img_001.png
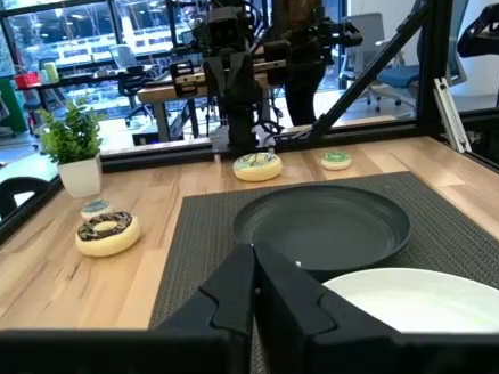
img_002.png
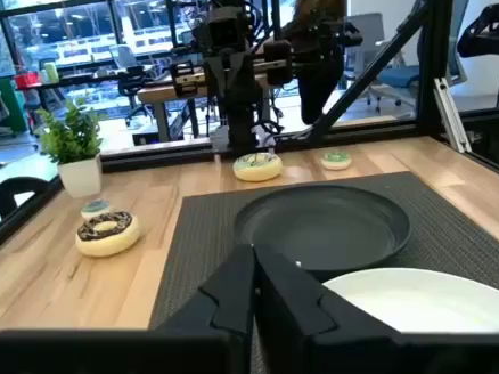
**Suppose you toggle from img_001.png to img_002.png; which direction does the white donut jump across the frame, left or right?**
Right

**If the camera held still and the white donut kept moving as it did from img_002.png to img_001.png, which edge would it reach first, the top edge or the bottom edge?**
The bottom edge

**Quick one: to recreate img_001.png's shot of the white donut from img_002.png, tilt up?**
Yes

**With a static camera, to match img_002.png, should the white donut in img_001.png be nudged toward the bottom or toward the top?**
Toward the top

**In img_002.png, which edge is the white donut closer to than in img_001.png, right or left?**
Right

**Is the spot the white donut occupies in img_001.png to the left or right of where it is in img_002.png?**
Left

